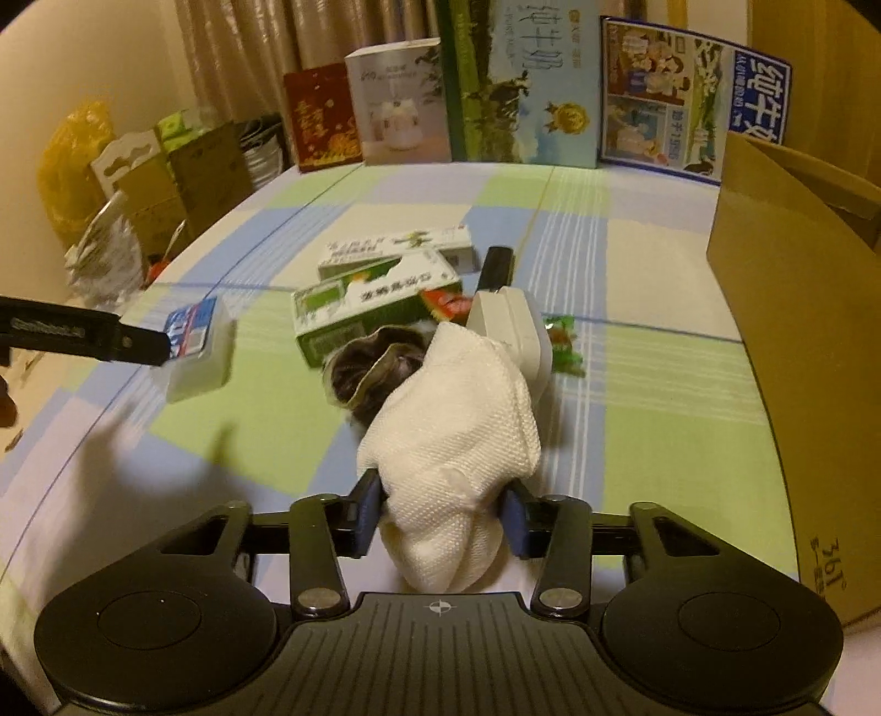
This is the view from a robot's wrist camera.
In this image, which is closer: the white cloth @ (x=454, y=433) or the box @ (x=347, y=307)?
The white cloth.
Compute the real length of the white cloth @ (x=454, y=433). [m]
0.083 m.
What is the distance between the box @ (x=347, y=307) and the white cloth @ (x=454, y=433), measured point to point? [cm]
16.3 cm.
